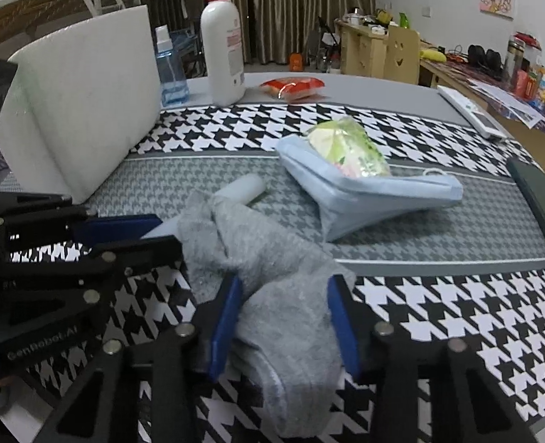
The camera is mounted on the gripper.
Operator: Next, the distance between the spot at <483, 234> and the spot at <145, 323>. Report lengths in inches. Reply in plain English.
Robot: I get 9.4 inches.
Operator: delta depth the spot at <134, 179> vs the spot at <145, 323>? Report lengths in inches. Reply in plain English.
Robot: That's about 3.6 inches.
Operator: Which is more close to camera, the spot at <197, 4> or the spot at <207, 87>? Reply in plain English.
Robot: The spot at <207, 87>, I think.
Operator: How far is the spot at <477, 179> from the spot at <198, 138>? Report lengths in inches. Reply in plain English.
Robot: The distance is about 11.6 inches.
Operator: Let me check the distance from the spot at <197, 4> to the spot at <134, 179>. Report lengths in inches. Reply in plain English.
Robot: Straight line: 143.9 inches.
Operator: quick check: the spot at <483, 234> or the spot at <198, 138> closer to cam? Reply in plain English.
Robot: That's the spot at <483, 234>.
Operator: What's the range from the camera to the spot at <477, 179>? Report lengths in inches. Reply in plain English.
Robot: 7.5 inches or so.
